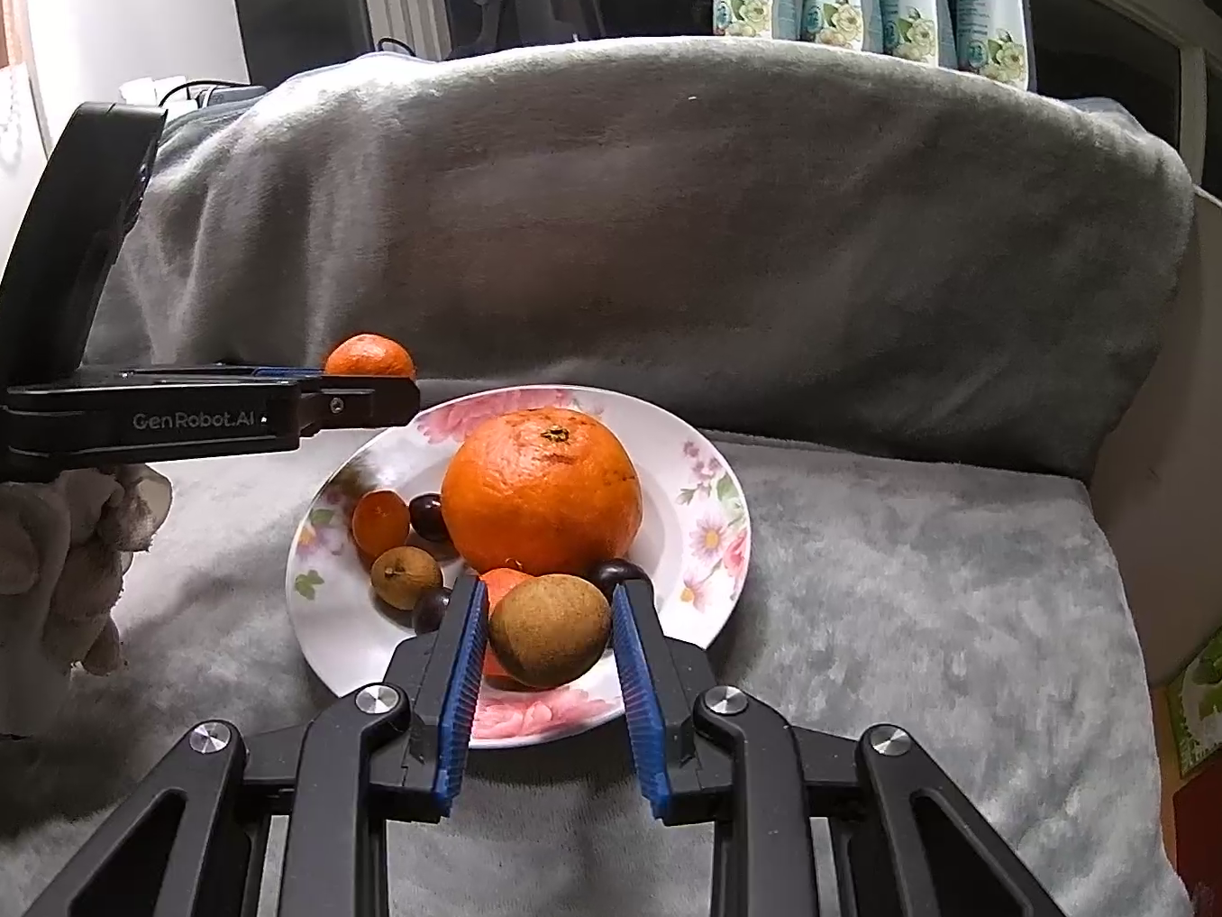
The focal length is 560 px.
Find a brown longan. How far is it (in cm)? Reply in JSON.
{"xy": [551, 629], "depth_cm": 11.4}
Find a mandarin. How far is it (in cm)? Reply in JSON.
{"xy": [370, 356], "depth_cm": 20.3}
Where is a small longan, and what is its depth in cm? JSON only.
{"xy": [406, 575], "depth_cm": 20.0}
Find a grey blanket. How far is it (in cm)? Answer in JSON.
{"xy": [632, 246], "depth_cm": 23.8}
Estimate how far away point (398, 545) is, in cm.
21.6
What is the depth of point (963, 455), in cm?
22.7
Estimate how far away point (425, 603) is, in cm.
19.2
